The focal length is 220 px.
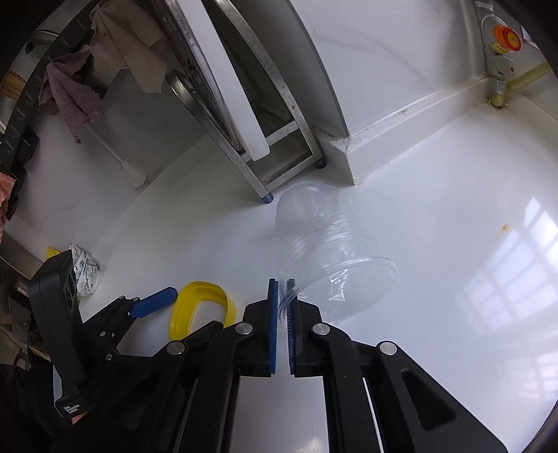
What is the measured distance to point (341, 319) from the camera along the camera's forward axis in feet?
0.450

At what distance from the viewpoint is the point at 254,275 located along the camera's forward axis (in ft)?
0.623

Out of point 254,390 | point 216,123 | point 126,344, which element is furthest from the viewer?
point 126,344

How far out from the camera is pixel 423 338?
4.09 inches

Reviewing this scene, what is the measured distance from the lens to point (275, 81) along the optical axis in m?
0.142

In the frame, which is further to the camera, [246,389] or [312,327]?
[246,389]

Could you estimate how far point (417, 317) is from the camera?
113mm

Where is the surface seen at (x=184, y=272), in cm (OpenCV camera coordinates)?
(-11.6, 4.2, 23.8)

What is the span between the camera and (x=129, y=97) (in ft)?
0.781

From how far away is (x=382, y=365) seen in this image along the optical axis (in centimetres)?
5.9

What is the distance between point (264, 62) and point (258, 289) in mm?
190

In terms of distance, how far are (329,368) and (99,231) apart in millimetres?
560

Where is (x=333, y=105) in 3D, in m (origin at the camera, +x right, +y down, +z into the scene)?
(0.043, -0.107, 0.145)

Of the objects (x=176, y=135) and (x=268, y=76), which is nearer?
(x=268, y=76)

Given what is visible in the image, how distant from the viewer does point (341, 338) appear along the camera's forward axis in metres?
0.073

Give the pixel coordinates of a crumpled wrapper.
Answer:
(83, 268)

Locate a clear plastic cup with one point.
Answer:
(324, 244)

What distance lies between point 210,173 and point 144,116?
6.78 inches

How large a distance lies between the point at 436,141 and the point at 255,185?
204 millimetres
